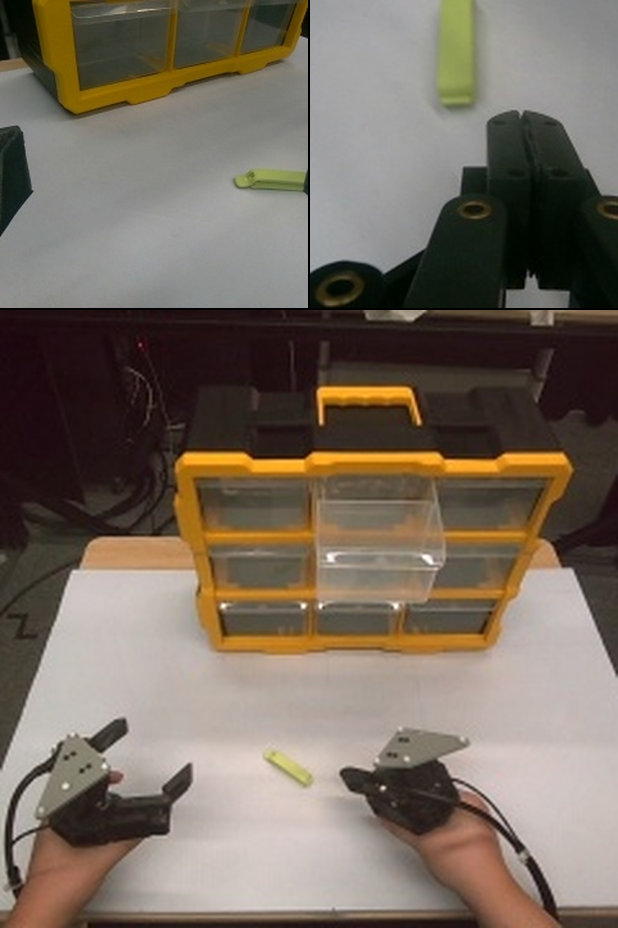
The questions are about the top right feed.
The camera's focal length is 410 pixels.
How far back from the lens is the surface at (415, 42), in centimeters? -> Looks like 17.6 cm.
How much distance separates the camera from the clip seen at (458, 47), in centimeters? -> Roughly 15.7 cm from the viewpoint.
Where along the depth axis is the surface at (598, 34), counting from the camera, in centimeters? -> The camera is 16.8 cm from the surface at (598, 34).
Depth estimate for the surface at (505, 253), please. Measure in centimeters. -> Estimated at 6.4 cm.
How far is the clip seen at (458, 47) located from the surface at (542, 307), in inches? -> My estimate is 3.8 in.
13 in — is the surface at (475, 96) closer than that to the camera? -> Yes.
